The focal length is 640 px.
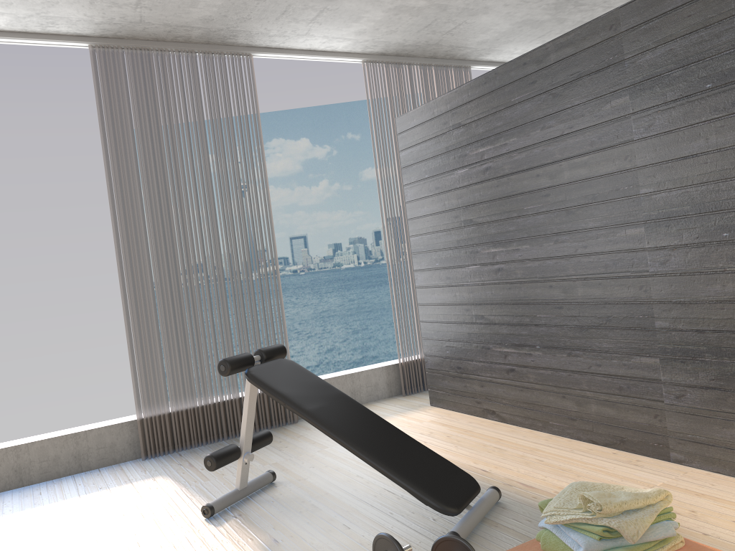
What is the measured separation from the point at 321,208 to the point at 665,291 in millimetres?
31411

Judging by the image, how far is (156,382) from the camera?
13.9 feet

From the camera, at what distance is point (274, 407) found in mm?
4619

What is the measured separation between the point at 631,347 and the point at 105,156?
336cm

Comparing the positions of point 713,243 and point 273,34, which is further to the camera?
point 273,34

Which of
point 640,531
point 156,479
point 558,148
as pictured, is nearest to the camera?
point 640,531

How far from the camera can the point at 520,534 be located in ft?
7.98

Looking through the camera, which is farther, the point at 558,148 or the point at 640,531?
the point at 558,148

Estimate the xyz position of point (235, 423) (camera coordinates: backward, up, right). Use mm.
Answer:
(-4476, -1042, -926)

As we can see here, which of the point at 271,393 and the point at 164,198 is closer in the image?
the point at 271,393

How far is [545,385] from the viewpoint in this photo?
12.0ft

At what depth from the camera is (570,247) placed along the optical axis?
11.0 feet

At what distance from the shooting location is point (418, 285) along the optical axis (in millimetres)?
4680

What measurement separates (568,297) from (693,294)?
72 cm

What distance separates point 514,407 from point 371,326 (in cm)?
3014

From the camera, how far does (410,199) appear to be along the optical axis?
463 cm

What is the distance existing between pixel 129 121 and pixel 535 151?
262 cm

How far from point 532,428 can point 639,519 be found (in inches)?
67.2

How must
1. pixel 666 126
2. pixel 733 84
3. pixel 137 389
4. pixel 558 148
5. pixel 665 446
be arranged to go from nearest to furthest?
pixel 733 84, pixel 666 126, pixel 665 446, pixel 558 148, pixel 137 389

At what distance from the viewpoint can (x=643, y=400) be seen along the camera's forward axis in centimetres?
308

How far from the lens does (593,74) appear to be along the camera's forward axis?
10.2 ft

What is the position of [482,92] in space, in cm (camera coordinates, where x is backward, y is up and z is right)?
(-383, 110, 69)

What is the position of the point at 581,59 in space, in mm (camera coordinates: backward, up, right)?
(-3173, 1079, 1064)
